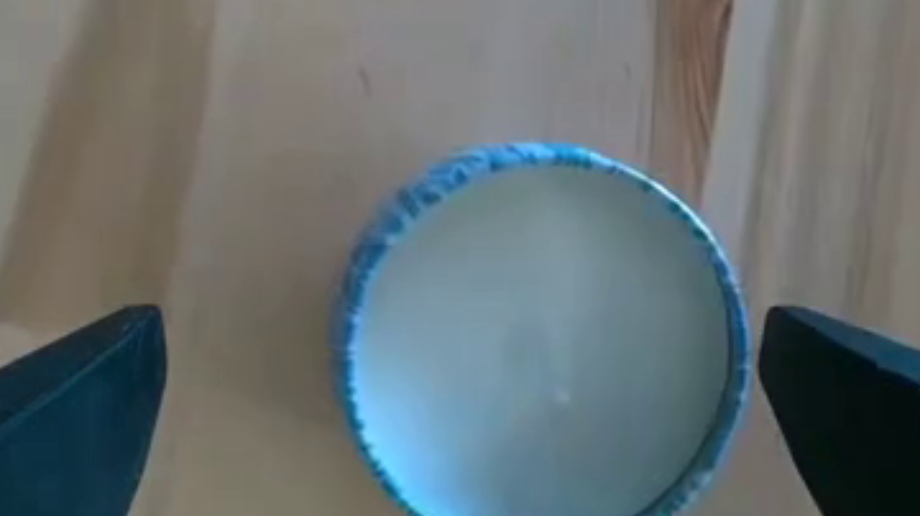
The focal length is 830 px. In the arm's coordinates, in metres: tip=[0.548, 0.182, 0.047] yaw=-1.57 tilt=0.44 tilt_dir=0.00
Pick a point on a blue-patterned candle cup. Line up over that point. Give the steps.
Blue-patterned candle cup: pixel (543, 356)
Spot straight below the gripper: (476, 330)
Offset right in the picture ≈ 0.009 m
Offset up in the picture ≈ -0.004 m
Picture right, in the arm's axes = (cos(yaw), sin(yaw)) = (cos(-1.57), sin(-1.57)) = (0.001, -1.000)
Picture up, in the arm's axes = (-sin(yaw), cos(yaw)) = (1.000, 0.001)
Move = offset right × picture right + offset up × picture up = 0.009 × (0.001, -1.000) + (-0.004) × (1.000, 0.001) = (-0.004, -0.009) m
Target = tip + move = (0.548, 0.182) + (-0.004, -0.009) = (0.544, 0.173) m
Distance to move = √((-0.004)² + (-0.009)²) = 0.010 m
Lined up before the move (within 0.02 m)? 0.010 < 0.02, so yes
